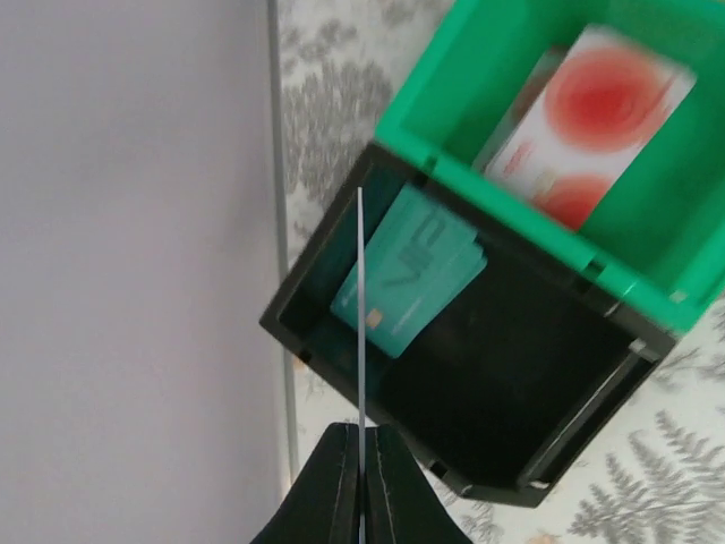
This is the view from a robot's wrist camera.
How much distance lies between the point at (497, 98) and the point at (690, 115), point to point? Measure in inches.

Straight line: 4.0 inches.

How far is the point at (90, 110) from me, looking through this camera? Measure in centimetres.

Close to 25.7 centimetres.

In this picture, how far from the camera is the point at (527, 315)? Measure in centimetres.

It's 29.9 centimetres away.

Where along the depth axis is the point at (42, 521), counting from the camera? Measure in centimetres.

The camera is 22.4 centimetres from the point at (42, 521).

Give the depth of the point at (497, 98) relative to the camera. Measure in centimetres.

I'd estimate 28.7 centimetres.

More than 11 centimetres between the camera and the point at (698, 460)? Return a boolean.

true

